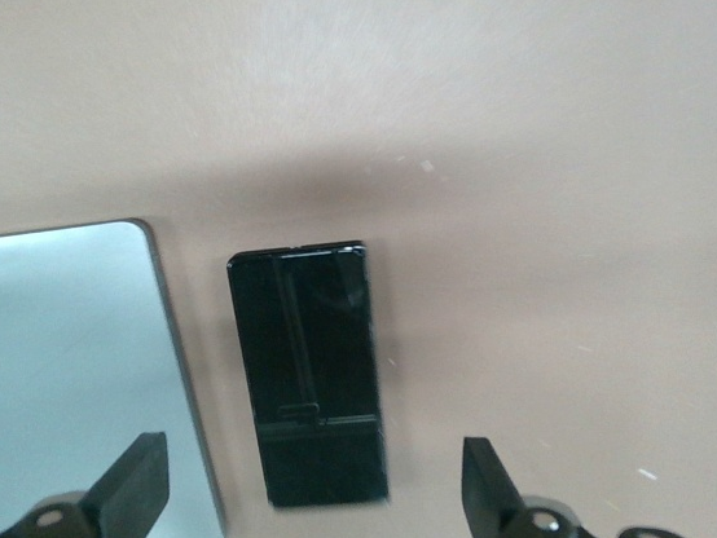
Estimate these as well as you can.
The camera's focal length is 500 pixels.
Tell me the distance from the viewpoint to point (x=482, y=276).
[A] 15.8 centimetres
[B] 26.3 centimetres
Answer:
[B] 26.3 centimetres
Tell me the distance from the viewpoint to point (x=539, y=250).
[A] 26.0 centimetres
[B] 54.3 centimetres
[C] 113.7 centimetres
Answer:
[A] 26.0 centimetres
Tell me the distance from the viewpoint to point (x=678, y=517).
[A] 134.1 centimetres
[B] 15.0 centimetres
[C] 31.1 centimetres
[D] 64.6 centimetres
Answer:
[C] 31.1 centimetres
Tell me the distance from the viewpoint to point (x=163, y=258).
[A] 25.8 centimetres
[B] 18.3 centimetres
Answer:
[A] 25.8 centimetres
